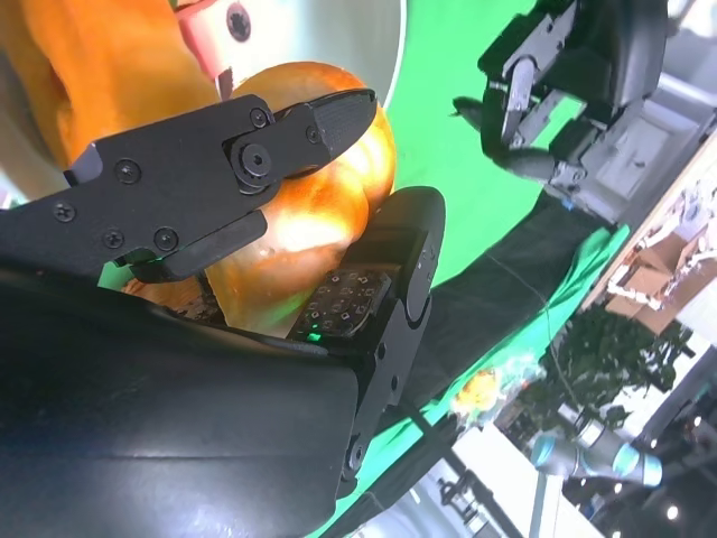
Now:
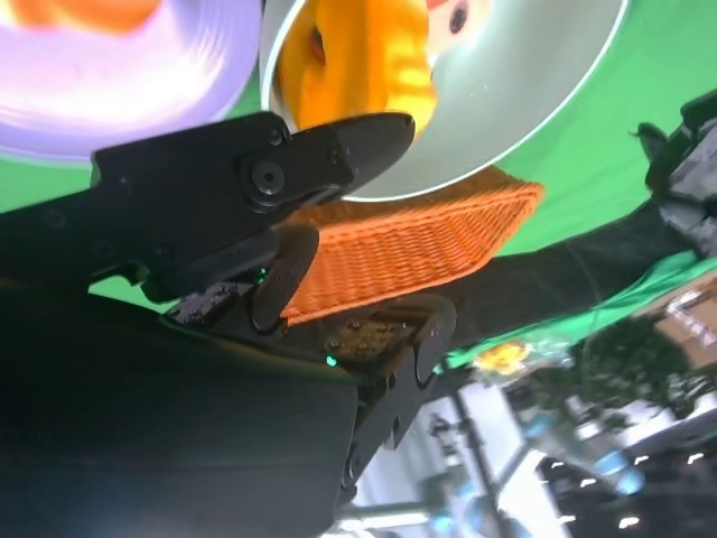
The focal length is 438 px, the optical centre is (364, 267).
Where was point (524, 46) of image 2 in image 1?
[336, 49]
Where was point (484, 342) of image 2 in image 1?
[453, 383]
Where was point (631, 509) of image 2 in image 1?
[668, 498]
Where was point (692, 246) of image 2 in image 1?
[602, 222]
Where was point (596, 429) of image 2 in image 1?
[597, 431]
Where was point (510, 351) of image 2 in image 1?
[483, 383]
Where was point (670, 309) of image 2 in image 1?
[611, 289]
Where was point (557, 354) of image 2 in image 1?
[529, 369]
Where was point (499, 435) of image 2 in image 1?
[512, 476]
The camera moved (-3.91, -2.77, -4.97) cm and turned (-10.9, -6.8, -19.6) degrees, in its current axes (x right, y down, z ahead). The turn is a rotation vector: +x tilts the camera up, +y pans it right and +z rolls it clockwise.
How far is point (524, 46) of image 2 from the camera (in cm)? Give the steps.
Same point in image 1: (336, 49)
Lens distortion: small
Without the rotation = (336, 49) rotated by (10.9, 6.8, 19.6) degrees = (488, -56)
Shift in y = -56 - 46 = -102 px
Pixels from centre = -56 - 267 = -323 px
Depth = (focal length * move down - pixels from centre * move ahead) / shift = (438 * (-2.77) - (-323) * (-4.97)) / (-102) = (-1213.26 - 1605.31) / (-102) = -2818.57 / (-102) = 27.6 cm
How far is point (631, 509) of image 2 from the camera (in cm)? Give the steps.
Same point in image 1: (668, 498)
Lens distortion: small
Without the rotation = (668, 498) rotated by (10.9, 6.8, 19.6) degrees = (632, 507)
Shift in y = 507 - 509 = -2 px, too small to triangulate
Depth ~ 422.1 cm
